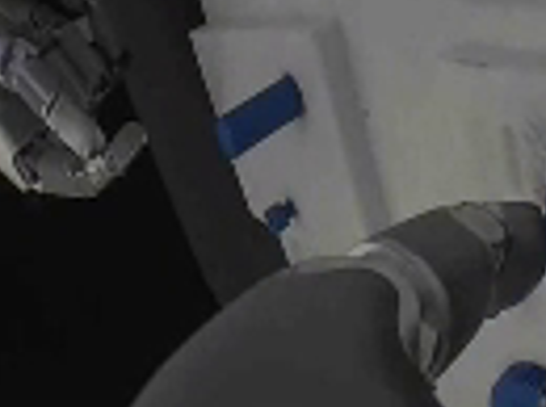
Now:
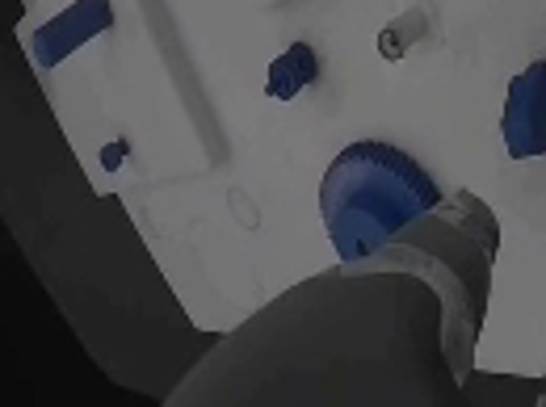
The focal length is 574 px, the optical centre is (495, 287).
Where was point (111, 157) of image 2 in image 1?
[277, 216]
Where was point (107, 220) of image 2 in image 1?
[254, 221]
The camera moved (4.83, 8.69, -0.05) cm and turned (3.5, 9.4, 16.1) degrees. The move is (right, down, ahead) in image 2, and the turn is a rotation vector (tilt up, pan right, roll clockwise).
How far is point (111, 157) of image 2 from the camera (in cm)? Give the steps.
Same point in image 1: (277, 216)
Lens distortion: too large to triangulate
Estimated depth ≈ 27.3 cm
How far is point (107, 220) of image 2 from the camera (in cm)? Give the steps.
Same point in image 1: (254, 221)
Lens distortion: too large to triangulate
Estimated depth ≈ 38.0 cm
